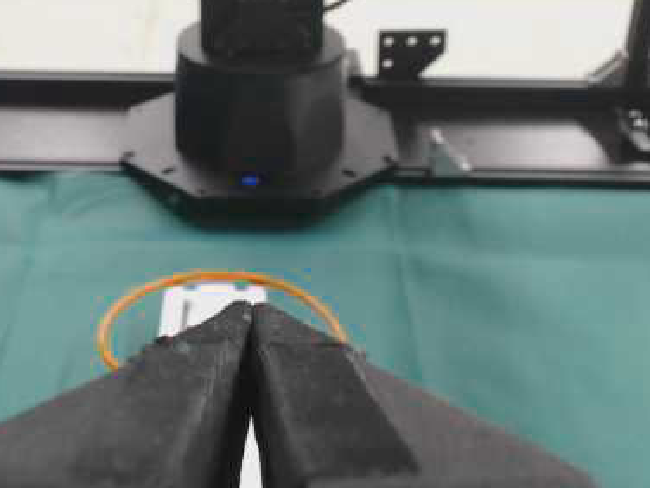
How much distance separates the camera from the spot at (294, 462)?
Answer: 6.9 cm
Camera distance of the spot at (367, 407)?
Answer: 8.0 cm
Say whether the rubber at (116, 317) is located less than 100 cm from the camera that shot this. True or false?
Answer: True
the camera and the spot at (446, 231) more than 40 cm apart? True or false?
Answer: True
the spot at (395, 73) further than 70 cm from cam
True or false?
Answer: True
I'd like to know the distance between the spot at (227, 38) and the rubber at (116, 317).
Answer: 20.4 cm
